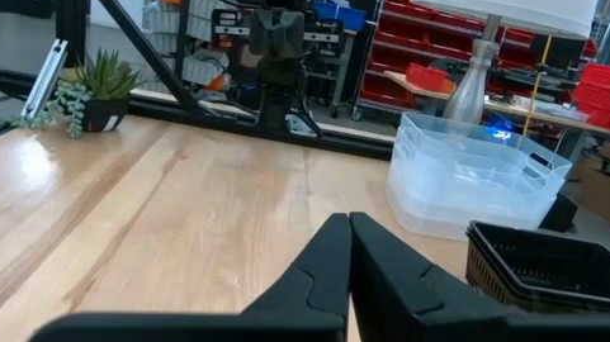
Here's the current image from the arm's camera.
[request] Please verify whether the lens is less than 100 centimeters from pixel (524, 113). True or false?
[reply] false
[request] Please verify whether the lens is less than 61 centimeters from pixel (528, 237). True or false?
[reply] true
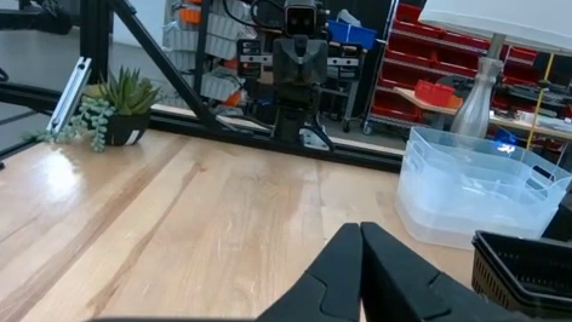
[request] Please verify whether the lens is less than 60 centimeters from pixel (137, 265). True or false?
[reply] true
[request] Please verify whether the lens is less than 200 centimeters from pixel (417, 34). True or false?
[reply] false
